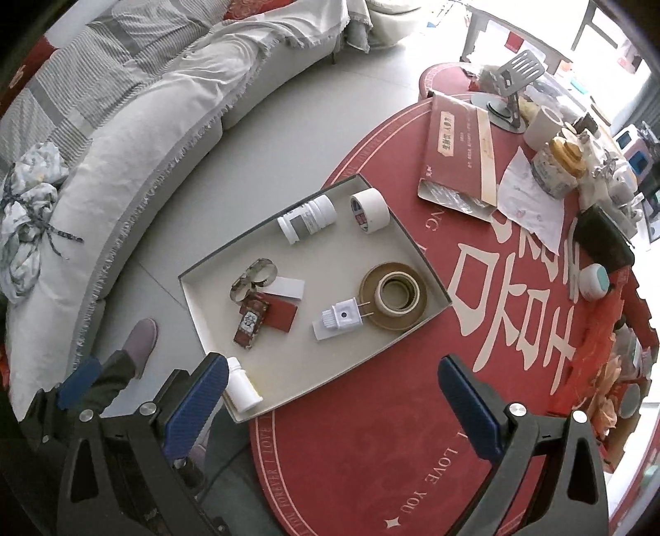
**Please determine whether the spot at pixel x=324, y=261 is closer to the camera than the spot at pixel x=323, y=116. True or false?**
True

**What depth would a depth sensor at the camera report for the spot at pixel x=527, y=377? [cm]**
26.4 cm

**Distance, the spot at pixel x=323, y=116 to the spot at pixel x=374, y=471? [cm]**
125.3 cm

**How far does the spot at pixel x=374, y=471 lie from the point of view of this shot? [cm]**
25.0 cm

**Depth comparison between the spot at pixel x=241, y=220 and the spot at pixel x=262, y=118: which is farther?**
The spot at pixel x=262, y=118

